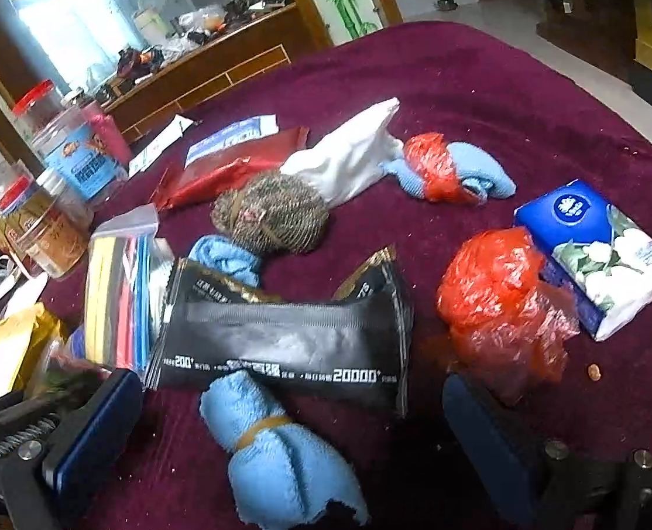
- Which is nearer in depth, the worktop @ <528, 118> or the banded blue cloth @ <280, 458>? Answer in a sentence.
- The banded blue cloth is closer.
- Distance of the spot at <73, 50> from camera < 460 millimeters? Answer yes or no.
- no
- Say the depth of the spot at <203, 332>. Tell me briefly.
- About 161 millimeters from the camera.
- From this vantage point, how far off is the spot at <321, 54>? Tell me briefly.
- Roughly 554 millimeters.
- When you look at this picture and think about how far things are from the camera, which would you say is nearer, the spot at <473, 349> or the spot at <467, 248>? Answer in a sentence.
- The spot at <473, 349> is the nearer one.
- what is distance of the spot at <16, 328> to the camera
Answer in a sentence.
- The spot at <16, 328> sits about 291 millimeters away.
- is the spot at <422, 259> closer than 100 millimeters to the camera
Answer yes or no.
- no
